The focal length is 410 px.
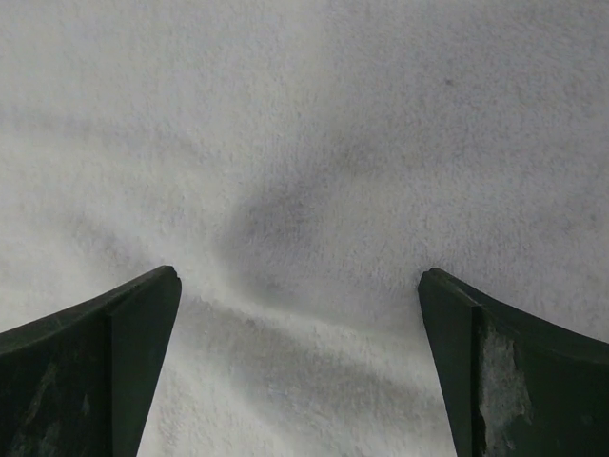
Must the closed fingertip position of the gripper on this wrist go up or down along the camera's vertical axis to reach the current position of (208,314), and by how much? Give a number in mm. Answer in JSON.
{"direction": "down", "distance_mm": 20}

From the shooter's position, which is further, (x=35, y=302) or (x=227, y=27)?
(x=35, y=302)

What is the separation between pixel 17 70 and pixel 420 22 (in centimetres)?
19.1

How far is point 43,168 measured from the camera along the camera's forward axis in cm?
20.4

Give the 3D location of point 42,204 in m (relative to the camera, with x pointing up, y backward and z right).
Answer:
(0.012, -0.207, -0.130)

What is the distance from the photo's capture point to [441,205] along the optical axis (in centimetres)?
14.7

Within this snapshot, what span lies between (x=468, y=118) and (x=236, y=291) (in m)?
0.114

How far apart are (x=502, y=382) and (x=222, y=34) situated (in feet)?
0.514

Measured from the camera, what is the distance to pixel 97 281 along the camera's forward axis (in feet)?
0.658

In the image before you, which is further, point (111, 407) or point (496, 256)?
point (496, 256)

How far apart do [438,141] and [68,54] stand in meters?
0.171

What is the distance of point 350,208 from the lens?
15.8 centimetres

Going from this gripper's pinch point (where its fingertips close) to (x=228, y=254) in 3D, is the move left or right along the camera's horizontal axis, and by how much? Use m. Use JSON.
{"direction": "left", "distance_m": 0.030}

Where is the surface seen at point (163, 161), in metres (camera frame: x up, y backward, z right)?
(0.029, -0.182, -0.062)

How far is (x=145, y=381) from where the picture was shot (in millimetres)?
121

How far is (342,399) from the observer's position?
167 millimetres

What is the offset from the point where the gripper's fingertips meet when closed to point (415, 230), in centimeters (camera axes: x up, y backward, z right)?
(1.7, -0.2, 4.3)

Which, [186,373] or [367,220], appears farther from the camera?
[186,373]

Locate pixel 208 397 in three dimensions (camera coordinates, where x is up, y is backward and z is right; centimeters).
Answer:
(-7.6, -18.8, -4.3)

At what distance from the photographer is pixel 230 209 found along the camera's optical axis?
0.571ft

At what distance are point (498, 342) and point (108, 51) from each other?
0.192 m

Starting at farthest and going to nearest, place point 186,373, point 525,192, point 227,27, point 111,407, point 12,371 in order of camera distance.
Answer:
1. point 186,373
2. point 227,27
3. point 525,192
4. point 111,407
5. point 12,371

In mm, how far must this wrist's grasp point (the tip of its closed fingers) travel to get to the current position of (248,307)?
38

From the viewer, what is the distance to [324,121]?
158 millimetres

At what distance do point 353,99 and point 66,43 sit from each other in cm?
14.0

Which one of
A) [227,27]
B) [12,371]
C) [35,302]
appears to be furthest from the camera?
[35,302]

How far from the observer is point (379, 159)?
0.153 m
